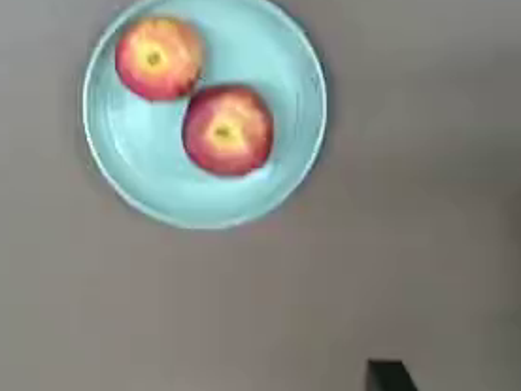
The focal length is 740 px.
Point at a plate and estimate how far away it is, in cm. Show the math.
Pixel: (259, 48)
Edge pixels: (84, 105), (325, 105)
Span in the image = 325 − 84 = 241 px
True span ≈ 19.9 cm
Distance = focal length × true span / span in the image = 740 × 19.9 / 241 = 61.1 cm
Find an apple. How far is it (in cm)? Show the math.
Pixel: (225, 123)
Edge pixels: (228, 85), (228, 176)
Span in the image = 176 − 85 = 91 px
True span ≈ 6.9 cm
Distance = focal length × true span / span in the image = 740 × 6.9 / 91 = 56.1 cm
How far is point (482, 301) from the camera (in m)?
0.634
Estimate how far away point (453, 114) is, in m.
0.615
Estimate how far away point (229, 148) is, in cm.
55.6
